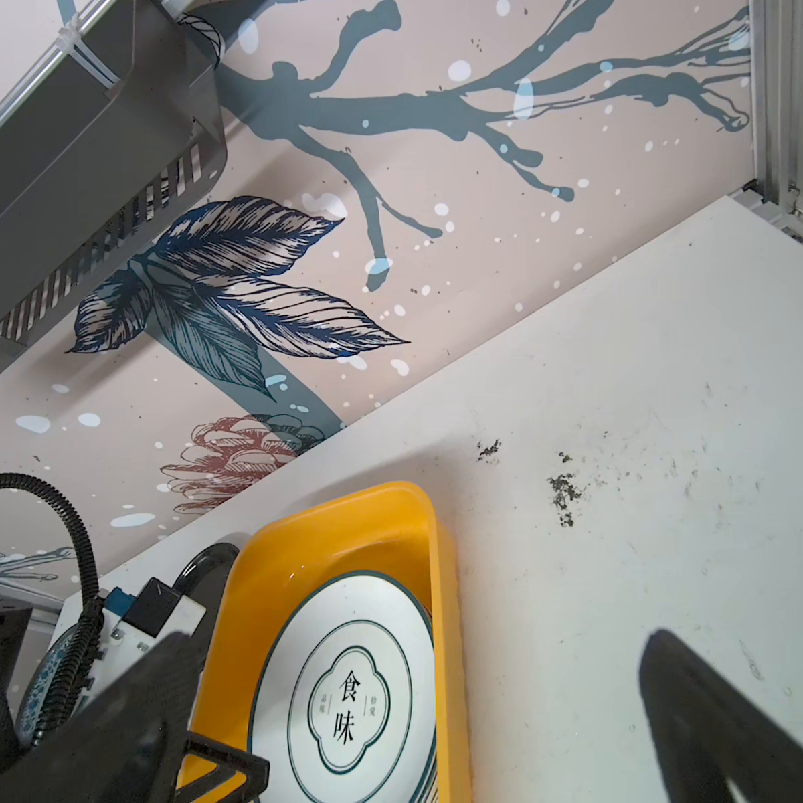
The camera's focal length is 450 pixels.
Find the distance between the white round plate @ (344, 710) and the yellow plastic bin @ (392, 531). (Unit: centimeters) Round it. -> about 15 centimetres
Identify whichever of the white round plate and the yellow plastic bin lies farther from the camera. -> the yellow plastic bin
